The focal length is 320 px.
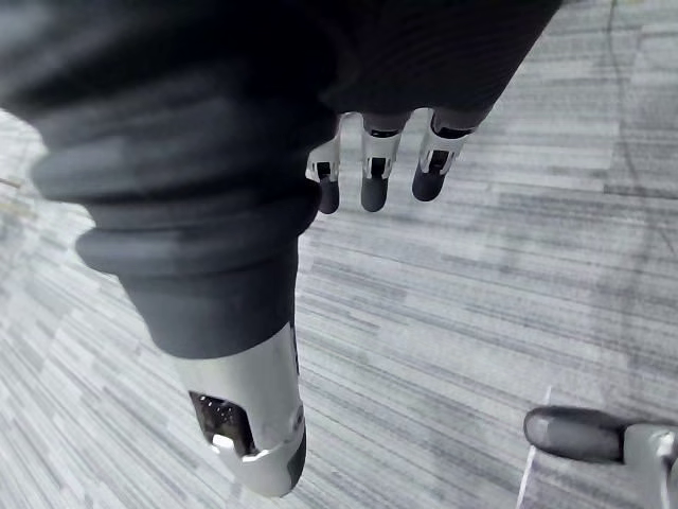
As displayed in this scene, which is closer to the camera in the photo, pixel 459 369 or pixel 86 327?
pixel 459 369

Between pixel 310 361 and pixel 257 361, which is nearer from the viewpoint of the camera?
pixel 257 361

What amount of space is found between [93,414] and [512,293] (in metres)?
1.190

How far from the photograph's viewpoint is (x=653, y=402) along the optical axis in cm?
43.0

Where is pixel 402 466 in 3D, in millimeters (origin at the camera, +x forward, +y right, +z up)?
(547, 118, -341)

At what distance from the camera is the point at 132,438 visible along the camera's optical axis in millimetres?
864

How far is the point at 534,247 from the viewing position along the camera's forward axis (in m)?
0.536

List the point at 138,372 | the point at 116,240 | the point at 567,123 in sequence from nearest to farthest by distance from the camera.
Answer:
the point at 116,240 → the point at 567,123 → the point at 138,372

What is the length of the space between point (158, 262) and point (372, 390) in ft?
1.999

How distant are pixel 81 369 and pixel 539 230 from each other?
1355 mm

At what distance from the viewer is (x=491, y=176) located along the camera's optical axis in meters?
0.591

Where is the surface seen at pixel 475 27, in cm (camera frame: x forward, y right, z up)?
(5.4, 2.4, 4.0)

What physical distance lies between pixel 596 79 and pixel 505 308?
0.426 metres

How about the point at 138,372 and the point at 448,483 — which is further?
the point at 138,372

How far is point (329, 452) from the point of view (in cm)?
60.8

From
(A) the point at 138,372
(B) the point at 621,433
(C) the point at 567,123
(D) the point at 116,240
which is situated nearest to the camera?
(D) the point at 116,240

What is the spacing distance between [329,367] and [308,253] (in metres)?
0.258

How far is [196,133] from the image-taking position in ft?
0.124

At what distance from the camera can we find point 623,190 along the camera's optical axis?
0.497 meters

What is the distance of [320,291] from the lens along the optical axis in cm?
70.6

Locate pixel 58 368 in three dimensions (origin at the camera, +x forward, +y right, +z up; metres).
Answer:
(1.125, -0.973, -0.363)

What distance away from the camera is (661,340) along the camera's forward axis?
0.440 m

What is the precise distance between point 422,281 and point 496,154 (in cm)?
27.2
